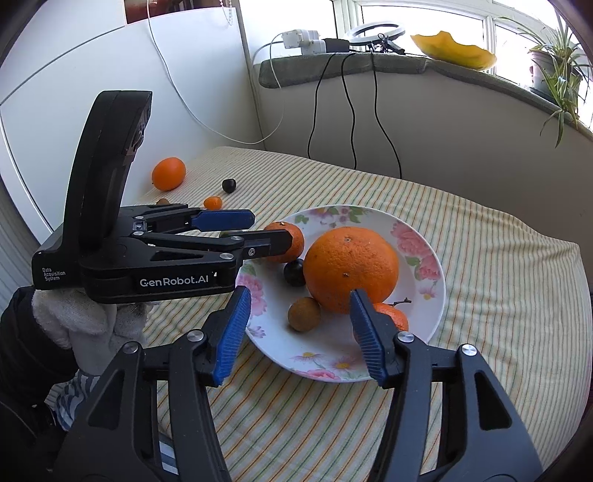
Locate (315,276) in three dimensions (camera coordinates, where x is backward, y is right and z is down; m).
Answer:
(-0.161, 0.013, 0.030)

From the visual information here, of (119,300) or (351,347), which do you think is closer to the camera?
(119,300)

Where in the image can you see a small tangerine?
(393, 316)

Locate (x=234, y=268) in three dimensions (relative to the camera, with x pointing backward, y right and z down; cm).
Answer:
(-10.5, -3.0, 1.7)

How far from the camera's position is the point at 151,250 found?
0.305 ft

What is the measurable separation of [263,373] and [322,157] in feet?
1.640

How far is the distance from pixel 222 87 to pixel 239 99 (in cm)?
6.7

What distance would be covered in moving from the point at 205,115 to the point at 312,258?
49.8cm

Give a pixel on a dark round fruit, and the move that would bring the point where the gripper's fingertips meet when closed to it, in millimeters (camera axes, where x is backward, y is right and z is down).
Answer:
(295, 272), offset (-71, -4, -3)

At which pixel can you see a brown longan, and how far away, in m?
[304,313], 0.163 m

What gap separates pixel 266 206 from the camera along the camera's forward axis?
1.037 ft

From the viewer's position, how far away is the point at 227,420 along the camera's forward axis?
12.6 cm

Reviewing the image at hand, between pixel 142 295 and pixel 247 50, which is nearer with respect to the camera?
pixel 142 295

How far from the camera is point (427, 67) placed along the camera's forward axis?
11.09 inches

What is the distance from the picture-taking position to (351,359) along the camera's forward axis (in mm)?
137

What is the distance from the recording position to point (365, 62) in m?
0.343

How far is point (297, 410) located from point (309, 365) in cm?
4.4

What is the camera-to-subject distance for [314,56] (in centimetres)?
39.6

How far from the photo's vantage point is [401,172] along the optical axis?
468 mm

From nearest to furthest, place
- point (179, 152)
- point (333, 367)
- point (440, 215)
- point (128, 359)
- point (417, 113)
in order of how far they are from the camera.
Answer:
point (128, 359) → point (333, 367) → point (440, 215) → point (417, 113) → point (179, 152)

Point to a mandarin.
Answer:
(297, 241)

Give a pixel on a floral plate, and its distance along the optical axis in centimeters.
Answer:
[281, 333], 16.0 centimeters
